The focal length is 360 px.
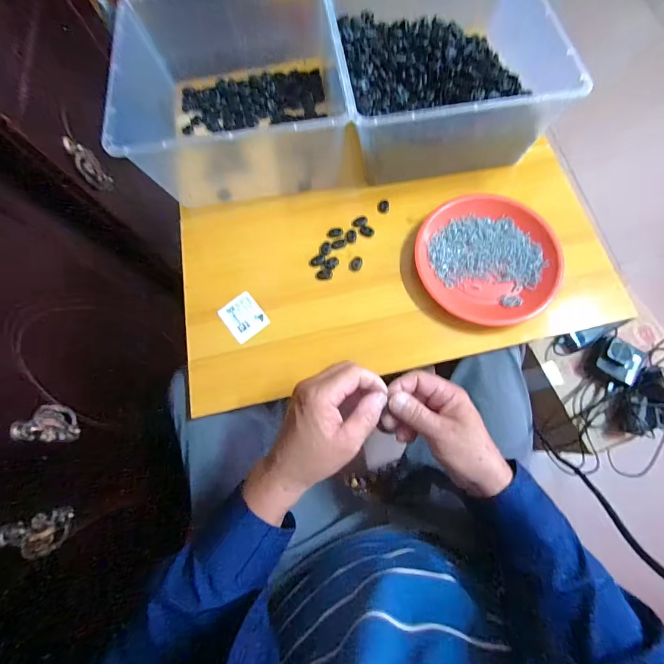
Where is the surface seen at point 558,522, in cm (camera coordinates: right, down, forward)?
(20.9, 17.3, 33.0)

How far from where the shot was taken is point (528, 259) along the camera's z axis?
474 millimetres

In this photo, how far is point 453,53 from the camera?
0.540m

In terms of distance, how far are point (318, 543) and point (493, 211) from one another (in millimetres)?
496

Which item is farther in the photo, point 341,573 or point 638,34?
point 638,34

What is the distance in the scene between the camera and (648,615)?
307 millimetres

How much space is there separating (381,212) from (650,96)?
200.4cm

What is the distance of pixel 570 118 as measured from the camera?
6.083 ft

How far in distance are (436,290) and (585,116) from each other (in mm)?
2175

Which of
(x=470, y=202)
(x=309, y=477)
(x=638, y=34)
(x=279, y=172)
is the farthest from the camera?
(x=638, y=34)

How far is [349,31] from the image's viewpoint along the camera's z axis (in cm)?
52.9

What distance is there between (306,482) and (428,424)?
122mm

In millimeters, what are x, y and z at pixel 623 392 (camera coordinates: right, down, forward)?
(549, 111, 647)

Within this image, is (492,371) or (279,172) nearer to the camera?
(492,371)

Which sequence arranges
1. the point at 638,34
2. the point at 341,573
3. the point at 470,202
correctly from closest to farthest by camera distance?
the point at 341,573 < the point at 470,202 < the point at 638,34

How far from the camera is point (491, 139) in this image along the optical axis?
0.463 meters

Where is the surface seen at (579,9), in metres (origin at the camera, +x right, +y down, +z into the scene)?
(1.204, -1.562, 1.540)

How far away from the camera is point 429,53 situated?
54.7 centimetres

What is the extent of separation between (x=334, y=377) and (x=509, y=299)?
0.929 feet

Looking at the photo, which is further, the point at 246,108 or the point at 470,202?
the point at 246,108

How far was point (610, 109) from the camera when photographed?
1.714 metres

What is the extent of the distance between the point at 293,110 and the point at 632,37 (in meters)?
1.947

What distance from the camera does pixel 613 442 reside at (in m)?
0.657
